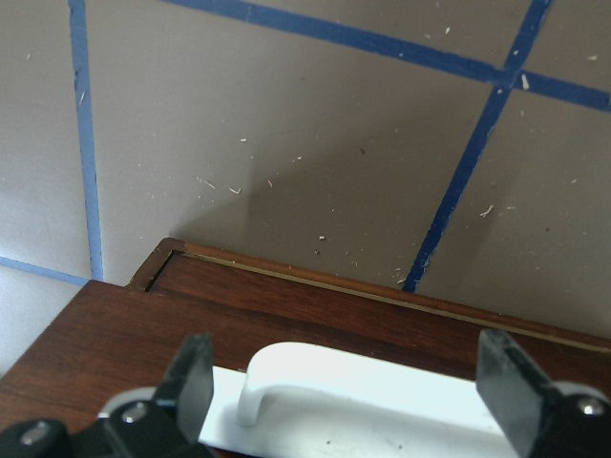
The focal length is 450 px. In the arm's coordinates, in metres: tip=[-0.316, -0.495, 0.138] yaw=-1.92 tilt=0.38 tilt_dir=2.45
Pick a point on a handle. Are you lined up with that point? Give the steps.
Handle: pixel (325, 377)
Spot straight below the gripper: (365, 170)
Error right in the image ≈ -0.007 m
Error up in the image ≈ -0.019 m
Image right, in the arm's axes = (cos(yaw), sin(yaw)) = (cos(-1.92), sin(-1.92)) = (-0.342, -0.940)
Image up, in the arm's axes = (-sin(yaw), cos(yaw)) = (0.940, -0.342)
Move = error right × image right + error up × image up = -0.007 × (-0.342, -0.940) + (-0.019) × (0.940, -0.342) = (-0.015, 0.013) m
Goal = tip + move = (-0.316, -0.495) + (-0.015, 0.013) = (-0.331, -0.482) m
Length of the move = √((-0.015)² + 0.013²) = 0.01985 m
Lined up (within 0.02 m)? 0.01985 < 0.02, so yes
